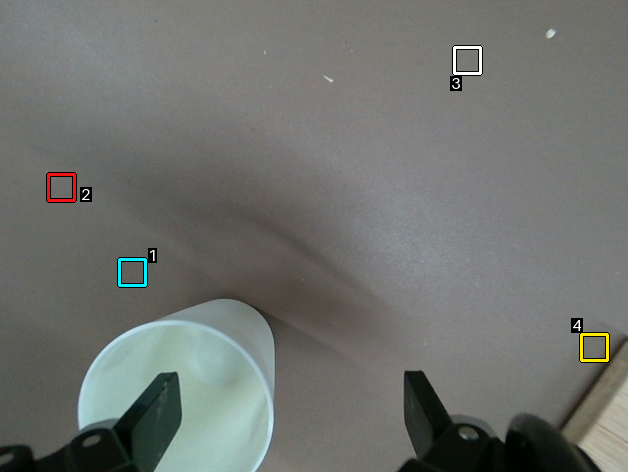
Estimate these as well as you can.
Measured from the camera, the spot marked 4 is 8.5 inches away.
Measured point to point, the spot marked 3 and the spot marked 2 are 9.5 inches apart.
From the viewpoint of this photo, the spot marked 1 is 8.7 inches away.
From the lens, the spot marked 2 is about 8.6 inches away.
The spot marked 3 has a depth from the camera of 8.1 inches.
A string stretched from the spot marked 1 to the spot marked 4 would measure 10.6 inches.
